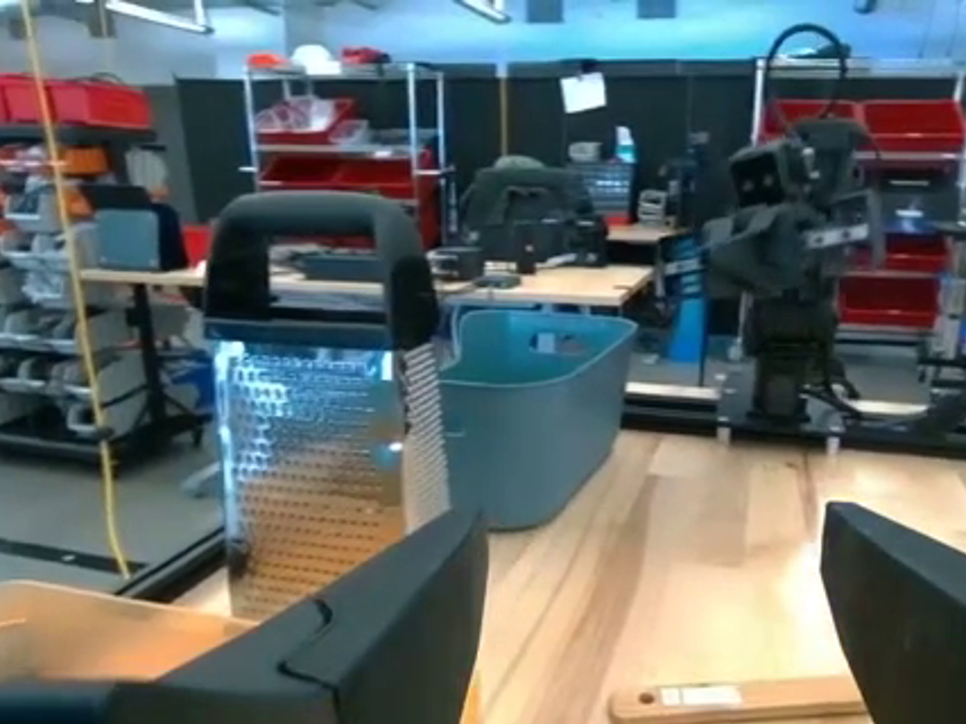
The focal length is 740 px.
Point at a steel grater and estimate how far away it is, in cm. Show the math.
Pixel: (331, 431)
Edges: (218, 410), (436, 389)
Size in pixels = sqrt((436 - 218)**2 + (410 - 389)**2) = 219 px
True size ~ 11.5 cm
Depth = focal length * true size / size in pixels = 740 * 11.5 / 219 = 38.9 cm
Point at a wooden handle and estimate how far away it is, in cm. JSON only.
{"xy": [673, 704], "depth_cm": 36.2}
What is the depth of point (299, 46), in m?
5.275
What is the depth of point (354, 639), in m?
0.065
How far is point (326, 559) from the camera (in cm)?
39.8
